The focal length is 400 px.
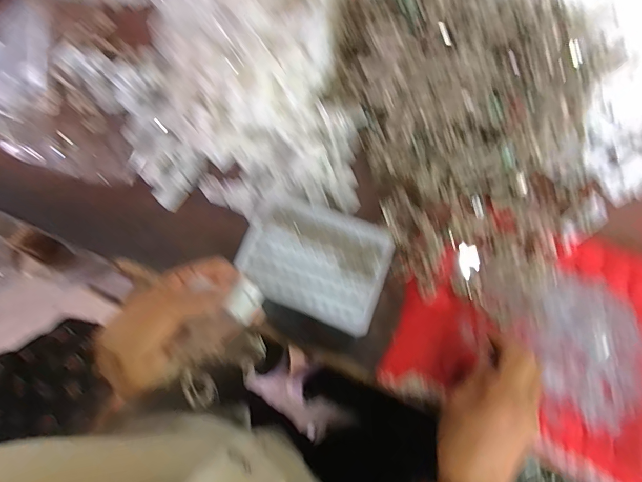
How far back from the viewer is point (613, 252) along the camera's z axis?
1.356 ft

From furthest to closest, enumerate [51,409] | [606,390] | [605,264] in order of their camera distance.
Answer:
[605,264] > [606,390] > [51,409]

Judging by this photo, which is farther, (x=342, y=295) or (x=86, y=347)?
(x=342, y=295)

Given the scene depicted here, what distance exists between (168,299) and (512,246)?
0.328m

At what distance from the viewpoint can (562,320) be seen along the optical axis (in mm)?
385

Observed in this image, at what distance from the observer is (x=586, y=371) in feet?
1.219

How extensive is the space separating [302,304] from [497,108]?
0.877 ft

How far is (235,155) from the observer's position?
414mm

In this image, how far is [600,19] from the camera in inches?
16.85

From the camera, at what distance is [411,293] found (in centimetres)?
39.1

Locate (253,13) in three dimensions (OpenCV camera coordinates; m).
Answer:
(-0.065, -0.221, 0.386)

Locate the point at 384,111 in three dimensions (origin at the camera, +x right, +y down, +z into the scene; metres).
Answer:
(0.064, -0.132, 0.406)

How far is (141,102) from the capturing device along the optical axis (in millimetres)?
425

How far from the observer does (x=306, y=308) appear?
366mm

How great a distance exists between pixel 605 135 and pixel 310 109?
341mm

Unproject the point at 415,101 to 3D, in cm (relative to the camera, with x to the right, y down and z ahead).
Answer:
(9.1, -13.4, 38.2)

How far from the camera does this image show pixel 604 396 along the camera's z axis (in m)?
0.366

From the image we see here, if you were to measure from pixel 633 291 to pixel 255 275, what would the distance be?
14.97 inches

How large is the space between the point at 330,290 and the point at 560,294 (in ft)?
0.748

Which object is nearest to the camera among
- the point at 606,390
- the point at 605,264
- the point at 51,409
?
the point at 51,409

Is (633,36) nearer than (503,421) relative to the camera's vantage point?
No

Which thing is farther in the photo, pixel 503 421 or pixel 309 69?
pixel 309 69

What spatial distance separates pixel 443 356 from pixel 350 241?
0.139m
